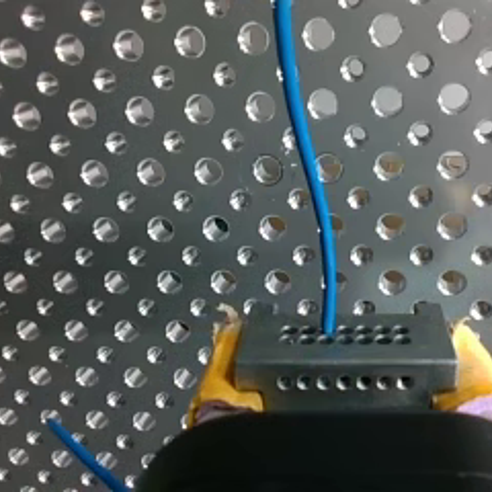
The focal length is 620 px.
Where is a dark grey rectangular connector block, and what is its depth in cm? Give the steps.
Pixel: (376, 367)
Endpoints: (236, 359), (453, 356)
Size in pixels = sqrt((453 - 236)**2 + (359 - 356)**2) = 217 px
Actual size ~ 4.2 cm
Depth = focal length * actual size / size in pixels = 620 * 4.2 / 217 = 12.0 cm
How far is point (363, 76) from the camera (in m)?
0.19
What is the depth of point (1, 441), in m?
0.26
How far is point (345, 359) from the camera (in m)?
0.12
